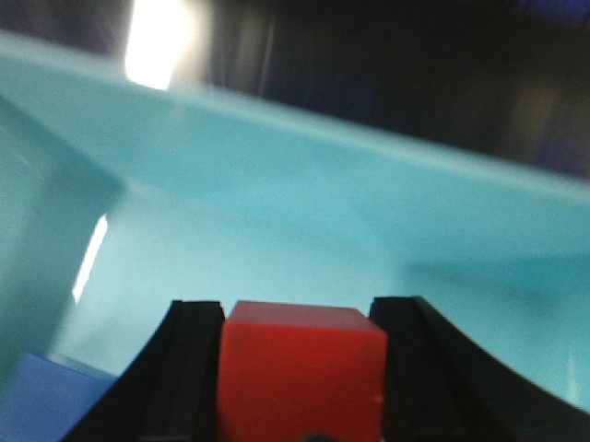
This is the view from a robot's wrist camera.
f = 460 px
Could you estimate how far point (289, 274) is from the camera? Give it in millimetres. No need to be exact. Number only.

232

Who is nearer to the camera, point (470, 179) or point (114, 354)?

point (470, 179)

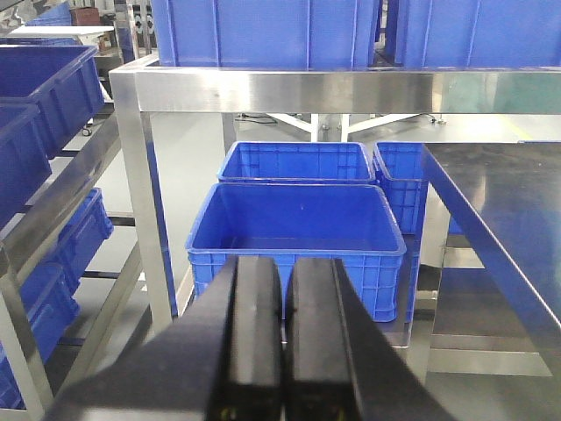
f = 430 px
Could you estimate how far point (158, 294) is from the camera? Give it in millimetres. No need to be exact. Number only.

765

Who is nearer to the camera, point (374, 191) or point (217, 260)?

point (217, 260)

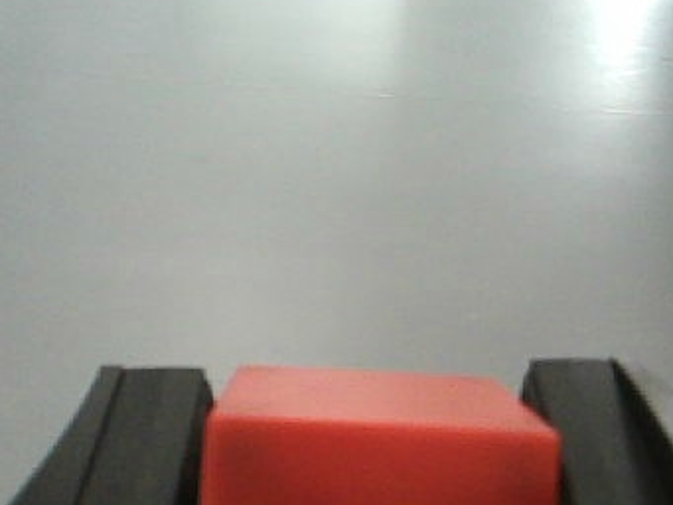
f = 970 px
Could you estimate how far point (593, 34) is from the camera? Give it in millimetres. No need to be exact. Number only.

2288

Who is nearer to the camera, point (551, 486) or point (626, 358)?

point (551, 486)

